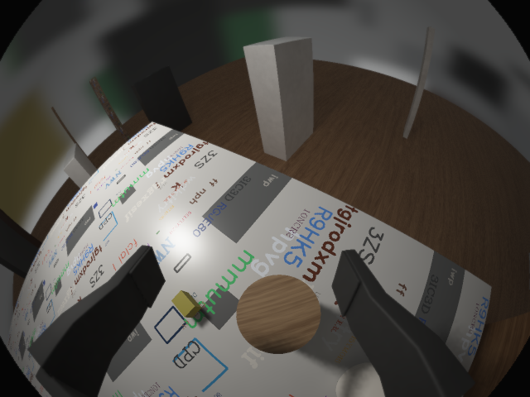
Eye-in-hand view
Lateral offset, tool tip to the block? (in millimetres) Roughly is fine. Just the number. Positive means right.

-76

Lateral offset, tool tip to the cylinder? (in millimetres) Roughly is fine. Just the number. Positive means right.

18

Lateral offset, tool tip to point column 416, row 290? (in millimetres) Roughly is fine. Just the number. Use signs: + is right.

188

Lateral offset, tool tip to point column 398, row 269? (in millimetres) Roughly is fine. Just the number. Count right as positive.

168

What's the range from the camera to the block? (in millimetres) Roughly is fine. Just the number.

167

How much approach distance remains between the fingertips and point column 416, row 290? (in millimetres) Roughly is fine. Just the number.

37

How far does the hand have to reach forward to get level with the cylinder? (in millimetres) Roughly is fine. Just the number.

7

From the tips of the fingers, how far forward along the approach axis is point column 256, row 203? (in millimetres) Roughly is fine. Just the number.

174

